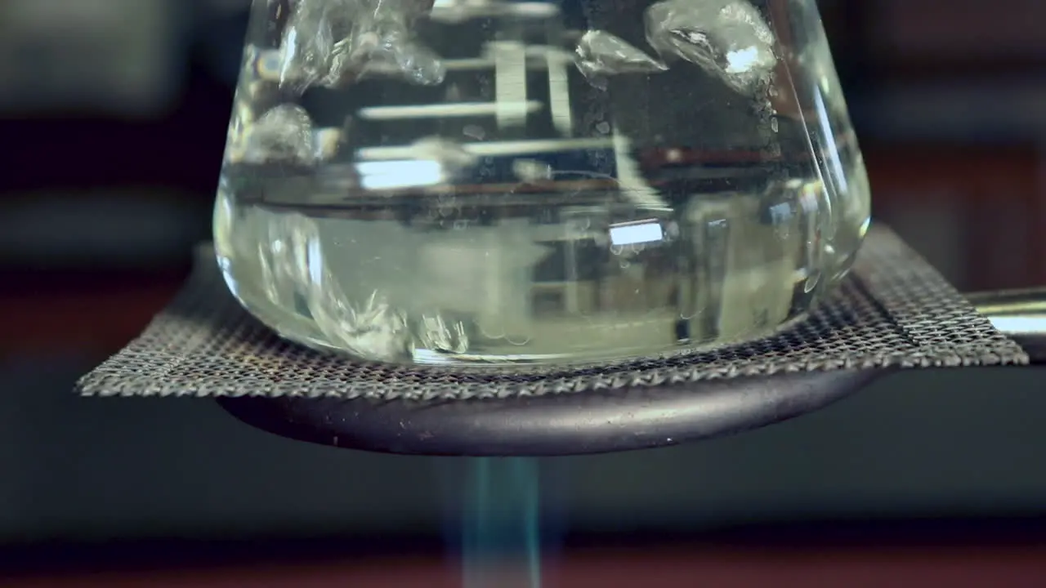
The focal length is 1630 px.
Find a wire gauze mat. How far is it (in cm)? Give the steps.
Pixel: (833, 336)
Opposite edges: (78, 387), (1016, 343)
Apparent size = √((1016 − 78)² + (387 − 343)²) = 939 px
Physical size ≈ 12.5 cm
Distance from the camera = focal length × physical size ÷ apparent size = 1630 × 12.5 ÷ 939 = 21.7 cm
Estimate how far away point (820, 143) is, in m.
0.227
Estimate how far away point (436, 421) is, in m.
0.200
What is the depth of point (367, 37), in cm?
22.0
